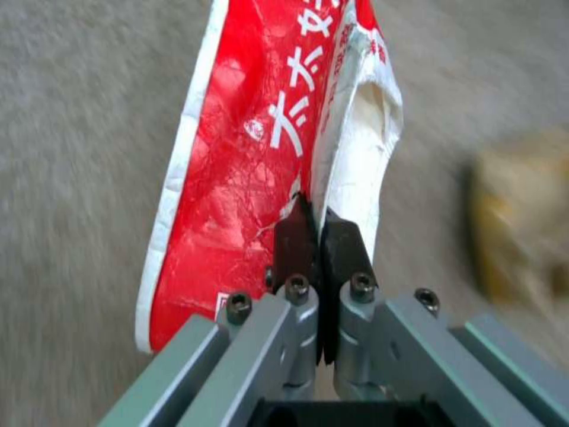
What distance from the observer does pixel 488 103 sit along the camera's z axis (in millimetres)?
245

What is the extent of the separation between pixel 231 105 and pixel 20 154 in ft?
0.344

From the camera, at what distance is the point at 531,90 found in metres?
0.264

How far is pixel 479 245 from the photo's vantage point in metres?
0.201

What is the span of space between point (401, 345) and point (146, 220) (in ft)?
0.432

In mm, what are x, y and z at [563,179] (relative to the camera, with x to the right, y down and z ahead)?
(194, -18, 199)

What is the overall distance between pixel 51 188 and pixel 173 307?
0.078 m

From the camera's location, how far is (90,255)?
14.2 cm

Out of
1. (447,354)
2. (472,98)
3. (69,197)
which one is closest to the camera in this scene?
(447,354)

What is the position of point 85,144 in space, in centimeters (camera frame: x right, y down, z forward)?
(-10.5, -2.8, 15.1)

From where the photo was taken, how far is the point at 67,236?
0.463ft

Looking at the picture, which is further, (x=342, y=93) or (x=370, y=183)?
(x=370, y=183)

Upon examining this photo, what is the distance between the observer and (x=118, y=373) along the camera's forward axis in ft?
0.450

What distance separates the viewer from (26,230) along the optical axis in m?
0.137

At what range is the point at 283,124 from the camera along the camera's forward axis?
154mm

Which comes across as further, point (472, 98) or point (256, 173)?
point (472, 98)

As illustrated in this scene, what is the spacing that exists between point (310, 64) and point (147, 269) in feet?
0.369

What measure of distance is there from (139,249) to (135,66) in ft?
0.265

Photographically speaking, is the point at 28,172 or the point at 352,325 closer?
the point at 352,325

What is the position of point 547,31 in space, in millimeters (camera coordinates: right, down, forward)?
(262, -137, 287)

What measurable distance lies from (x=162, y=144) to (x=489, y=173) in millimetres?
218

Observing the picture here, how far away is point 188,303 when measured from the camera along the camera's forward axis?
0.134 meters

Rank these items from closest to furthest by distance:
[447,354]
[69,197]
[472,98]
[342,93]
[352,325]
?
[447,354], [352,325], [342,93], [69,197], [472,98]
